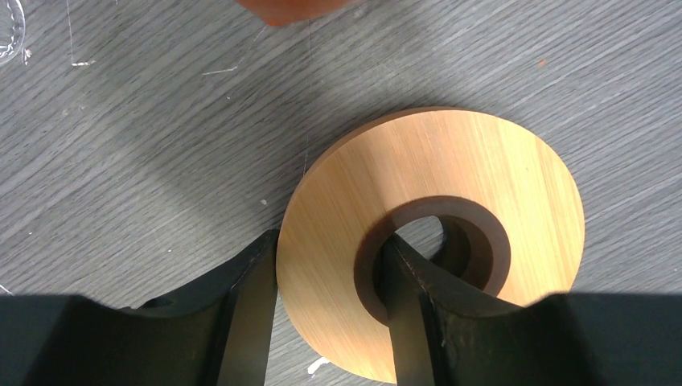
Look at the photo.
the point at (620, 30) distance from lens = 5 inches
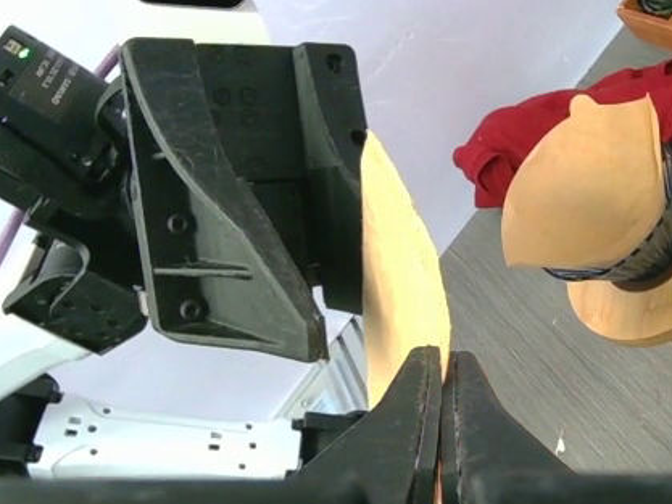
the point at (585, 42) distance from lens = 32 inches
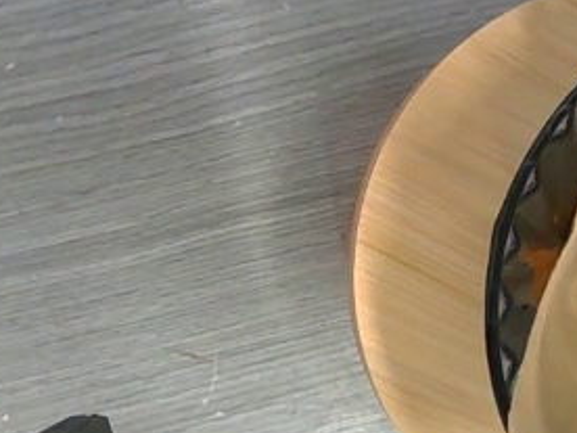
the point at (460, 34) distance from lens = 13 inches
